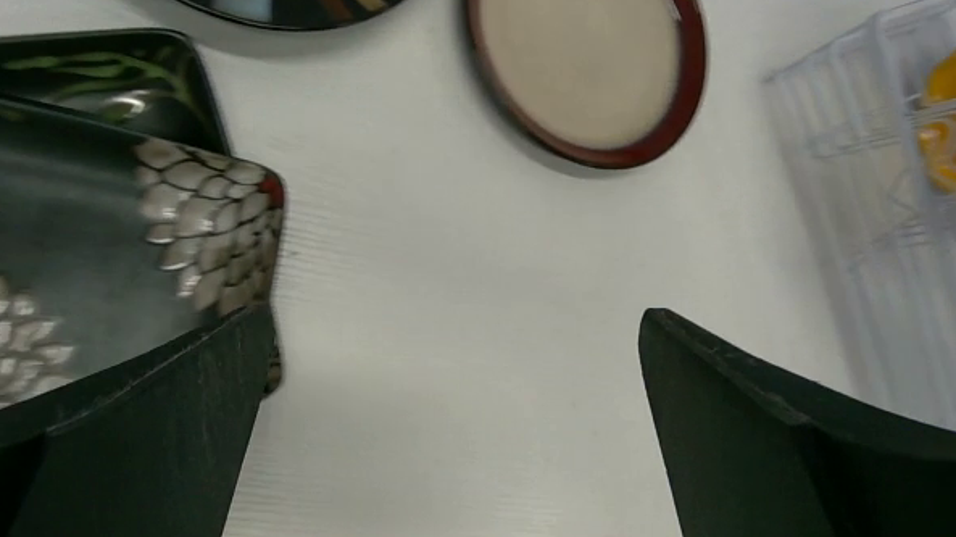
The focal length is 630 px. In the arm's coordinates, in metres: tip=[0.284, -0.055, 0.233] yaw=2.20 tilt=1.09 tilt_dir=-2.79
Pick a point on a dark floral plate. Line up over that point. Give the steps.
Dark floral plate: at (118, 241)
Where the gripper would land: (283, 325)
Error right in the picture ≈ -0.080 m
Error up in the picture ≈ 0.037 m
Picture right, in the arm's axes = (cos(yaw), sin(yaw)) = (cos(2.20), sin(2.20)) = (-0.589, 0.808)
Picture up, in the arm's axes = (-sin(yaw), cos(yaw)) = (-0.808, -0.589)
Move = error right × picture right + error up × picture up = -0.080 × (-0.589, 0.808) + 0.037 × (-0.808, -0.589) = (0.017, -0.086) m
Target = tip + move = (0.284, -0.055) + (0.017, -0.086) = (0.301, -0.141) m
Length of the move = √(0.017² + (-0.086)²) = 0.088 m
Already lined up (within 0.02 m)? 0.088 ≥ 0.02, so no
